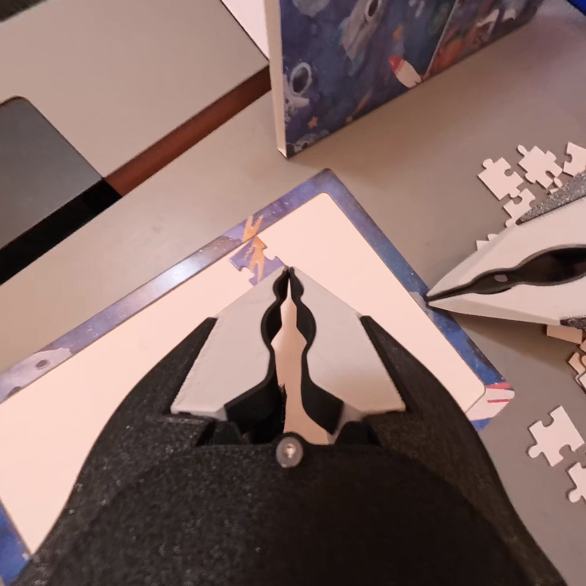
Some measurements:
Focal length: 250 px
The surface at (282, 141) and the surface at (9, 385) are 9.3 inches apart.
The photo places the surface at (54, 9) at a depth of 7.9 inches.
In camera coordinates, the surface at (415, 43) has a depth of 7.1 inches.
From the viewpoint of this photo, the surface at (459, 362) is 6.9 inches away.
